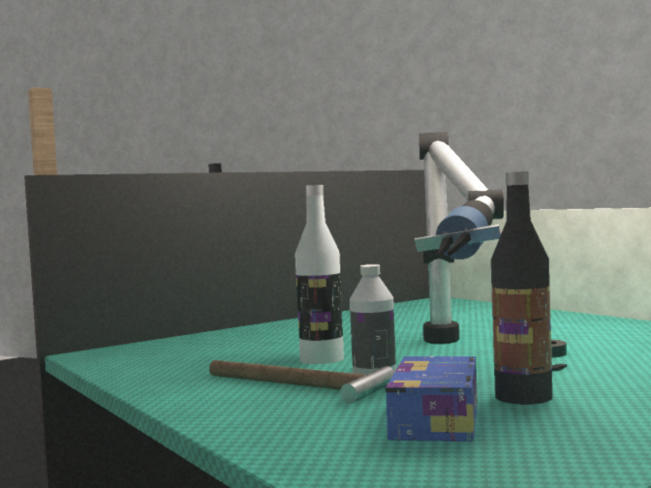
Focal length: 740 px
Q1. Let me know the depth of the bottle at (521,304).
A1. The depth is 0.94 m.

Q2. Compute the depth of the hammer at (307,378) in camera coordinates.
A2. Close to 1.08 m.

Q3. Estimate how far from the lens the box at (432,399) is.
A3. Roughly 0.82 m from the viewpoint.

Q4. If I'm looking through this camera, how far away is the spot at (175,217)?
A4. Depth: 1.58 m.

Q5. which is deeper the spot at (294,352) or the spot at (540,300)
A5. It would be the spot at (294,352).

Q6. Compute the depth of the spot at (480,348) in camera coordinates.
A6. Maybe 1.31 m.

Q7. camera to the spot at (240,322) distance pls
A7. It's about 1.67 m away.

